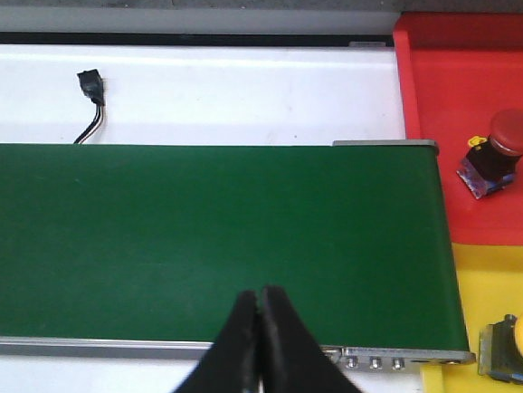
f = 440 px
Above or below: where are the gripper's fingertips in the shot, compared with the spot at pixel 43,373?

Above.

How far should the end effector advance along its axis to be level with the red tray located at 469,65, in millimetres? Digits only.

381

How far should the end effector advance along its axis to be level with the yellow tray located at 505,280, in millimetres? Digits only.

215

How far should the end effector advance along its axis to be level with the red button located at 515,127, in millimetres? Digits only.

234

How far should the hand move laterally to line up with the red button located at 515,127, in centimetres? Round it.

19 to the right

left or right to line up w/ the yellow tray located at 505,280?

right

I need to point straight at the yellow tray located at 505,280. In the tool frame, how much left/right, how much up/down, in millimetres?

191 to the right / 111 down

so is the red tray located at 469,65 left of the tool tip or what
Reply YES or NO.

NO.

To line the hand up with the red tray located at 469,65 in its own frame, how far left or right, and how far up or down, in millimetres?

210 to the right / 40 up

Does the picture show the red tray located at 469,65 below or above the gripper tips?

Above.

